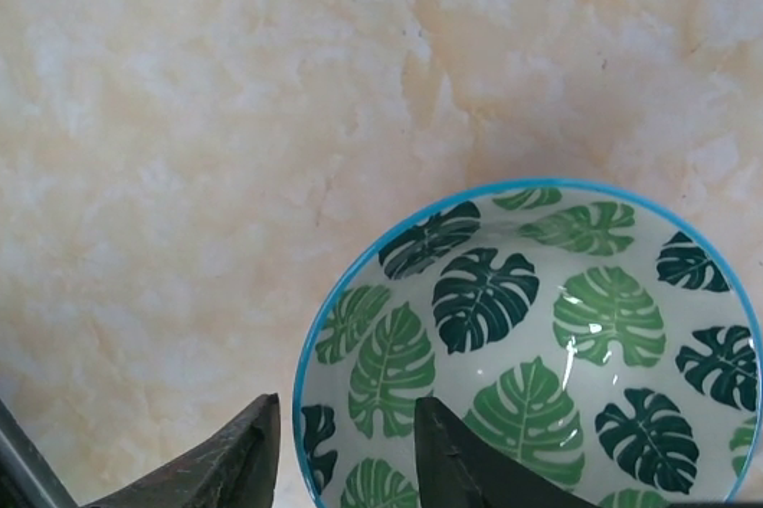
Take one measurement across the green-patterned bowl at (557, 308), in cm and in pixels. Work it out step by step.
Real size ≈ 11.9 cm
Opposite edges: (297, 446), (744, 294)
Size in the image = √((744 - 297)² + (446 - 294)²) = 472 px
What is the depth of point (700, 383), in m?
0.157
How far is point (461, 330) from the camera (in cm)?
18.6
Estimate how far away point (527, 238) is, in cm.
16.2
